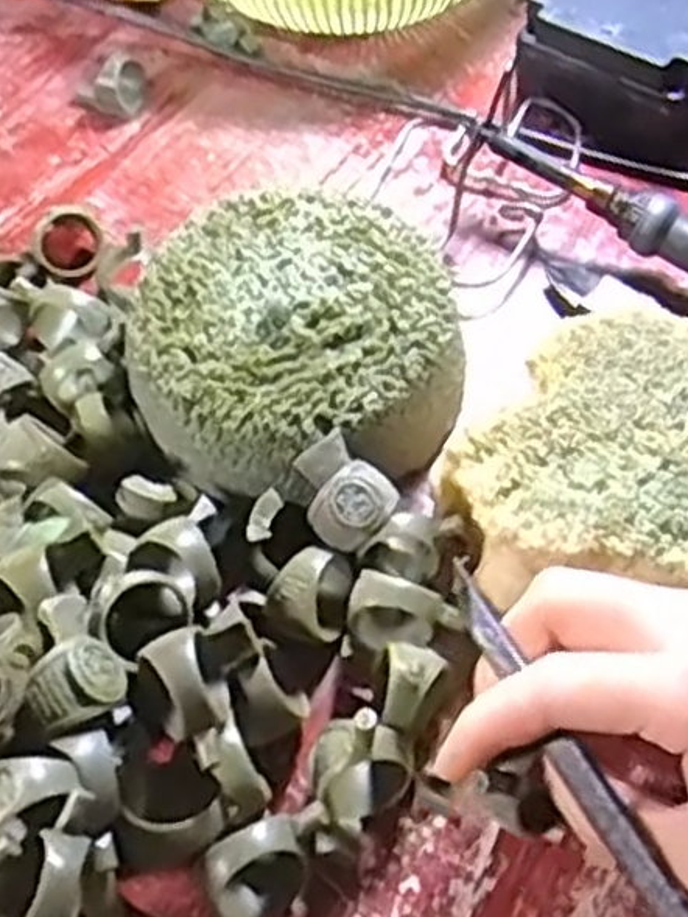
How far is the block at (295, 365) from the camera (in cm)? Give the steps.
Endpoints: (124, 345), (464, 345)
Actual span ~ 11.2 cm
Span in pixels = 464 - 124 = 340 px
Focal length ~ 1090 px
Depth = focal length * actual span / span in pixels = 1090 * 11.2 / 340 = 35.9 cm
